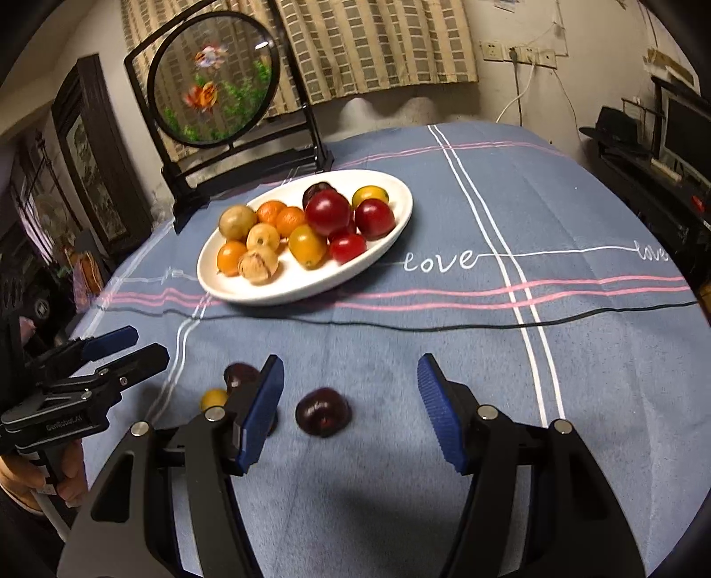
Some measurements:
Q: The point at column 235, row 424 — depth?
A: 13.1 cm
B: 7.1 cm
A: B
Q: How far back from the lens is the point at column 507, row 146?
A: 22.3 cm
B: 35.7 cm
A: B
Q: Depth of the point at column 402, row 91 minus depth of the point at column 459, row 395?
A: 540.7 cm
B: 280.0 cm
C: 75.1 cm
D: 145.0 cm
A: C
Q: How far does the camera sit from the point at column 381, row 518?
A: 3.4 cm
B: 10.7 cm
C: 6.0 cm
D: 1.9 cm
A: B
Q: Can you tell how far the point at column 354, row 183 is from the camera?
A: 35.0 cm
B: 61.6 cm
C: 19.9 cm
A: A
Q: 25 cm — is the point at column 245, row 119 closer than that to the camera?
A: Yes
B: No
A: B
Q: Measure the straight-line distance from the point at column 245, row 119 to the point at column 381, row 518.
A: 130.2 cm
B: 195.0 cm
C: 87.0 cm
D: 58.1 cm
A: D
